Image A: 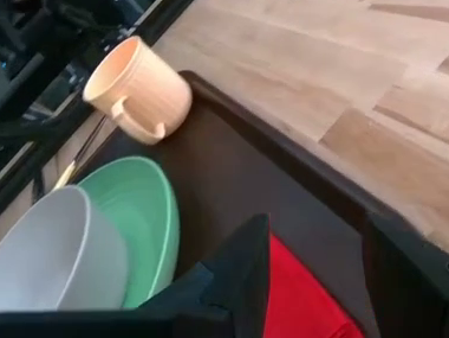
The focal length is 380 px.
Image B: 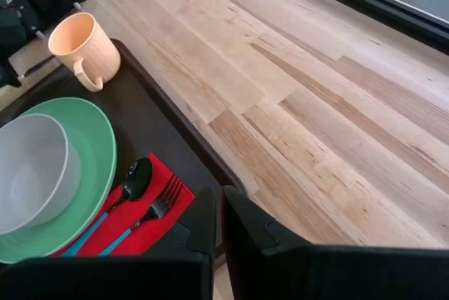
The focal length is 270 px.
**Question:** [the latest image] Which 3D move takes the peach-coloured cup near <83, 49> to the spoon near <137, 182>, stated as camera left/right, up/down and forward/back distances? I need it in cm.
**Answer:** 8.9 to the right, 19.1 down, 4.5 back

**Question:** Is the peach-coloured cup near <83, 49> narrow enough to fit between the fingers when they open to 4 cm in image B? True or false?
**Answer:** false

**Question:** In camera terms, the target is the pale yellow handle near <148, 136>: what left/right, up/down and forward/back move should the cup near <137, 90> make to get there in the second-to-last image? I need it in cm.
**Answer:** 1.0 to the right, 4.7 down, 0.4 forward

